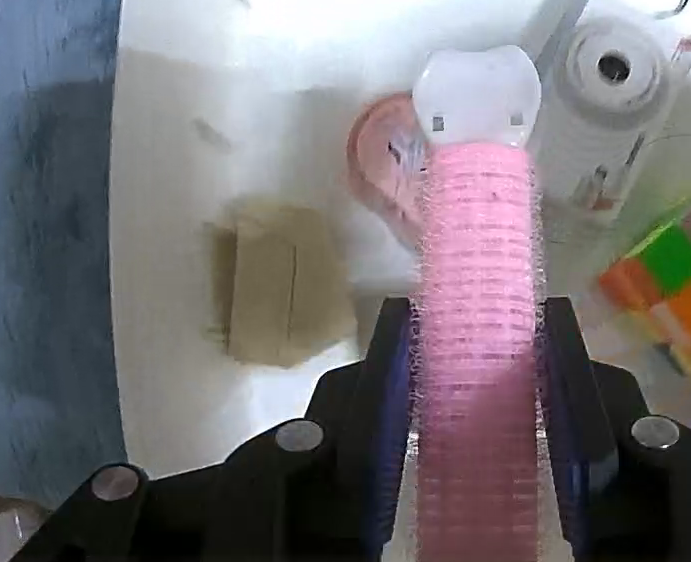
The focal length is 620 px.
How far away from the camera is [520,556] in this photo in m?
0.09

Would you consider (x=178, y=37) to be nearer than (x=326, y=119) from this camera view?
Yes

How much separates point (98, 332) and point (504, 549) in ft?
0.69

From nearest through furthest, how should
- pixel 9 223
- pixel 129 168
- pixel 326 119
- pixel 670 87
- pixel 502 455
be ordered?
pixel 502 455 < pixel 129 168 < pixel 670 87 < pixel 326 119 < pixel 9 223

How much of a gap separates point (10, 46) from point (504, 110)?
0.917ft

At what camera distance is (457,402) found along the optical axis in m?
0.10

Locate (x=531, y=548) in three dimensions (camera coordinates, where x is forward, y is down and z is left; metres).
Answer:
(0.093, 0.046, -0.028)

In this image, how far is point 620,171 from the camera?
199mm

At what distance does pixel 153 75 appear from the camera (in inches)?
7.26

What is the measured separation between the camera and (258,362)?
0.707 ft

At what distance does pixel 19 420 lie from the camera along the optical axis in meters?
0.26

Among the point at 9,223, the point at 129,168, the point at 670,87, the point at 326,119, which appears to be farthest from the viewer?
the point at 9,223

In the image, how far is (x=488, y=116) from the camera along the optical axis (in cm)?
11.8

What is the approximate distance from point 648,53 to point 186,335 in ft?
0.63

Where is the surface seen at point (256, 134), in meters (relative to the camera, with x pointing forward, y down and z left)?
(0.245, -0.058, 0.037)

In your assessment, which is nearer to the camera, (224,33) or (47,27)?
(224,33)

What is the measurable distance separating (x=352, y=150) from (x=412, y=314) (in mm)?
117

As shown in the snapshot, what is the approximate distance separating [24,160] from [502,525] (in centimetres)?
26.8

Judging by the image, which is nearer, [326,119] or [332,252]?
[332,252]

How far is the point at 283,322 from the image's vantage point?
21.4 cm

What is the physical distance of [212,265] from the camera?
0.22 metres

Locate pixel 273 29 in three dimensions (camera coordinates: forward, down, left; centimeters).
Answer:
(24.7, -10.5, 3.4)
